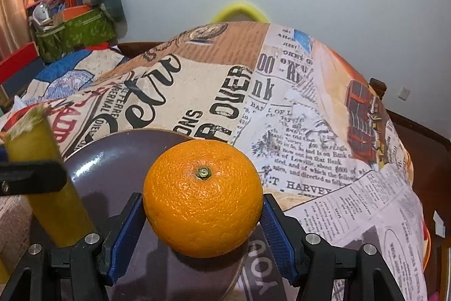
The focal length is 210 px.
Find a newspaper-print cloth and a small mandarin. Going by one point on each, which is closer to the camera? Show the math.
Newspaper-print cloth: pixel (267, 90), depth ~ 31.5 cm
Small mandarin: pixel (202, 189), depth ~ 9.1 cm
Depths: 9.1 < 31.5
Closer: small mandarin
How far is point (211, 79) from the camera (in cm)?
33.1
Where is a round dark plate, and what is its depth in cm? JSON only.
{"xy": [166, 292], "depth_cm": 12.0}
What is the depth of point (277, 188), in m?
0.182
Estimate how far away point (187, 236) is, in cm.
8.8
